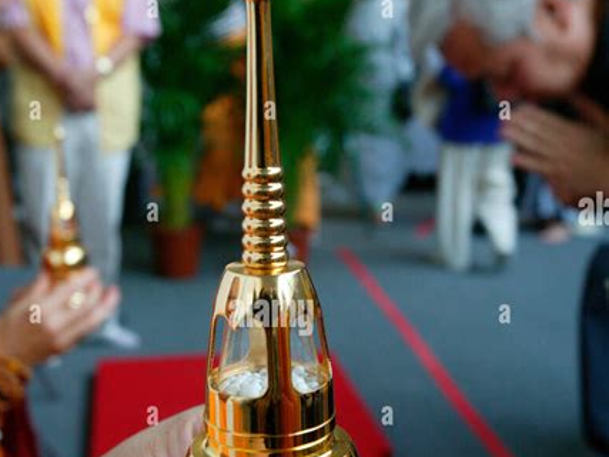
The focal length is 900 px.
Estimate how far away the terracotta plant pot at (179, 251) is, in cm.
290.6
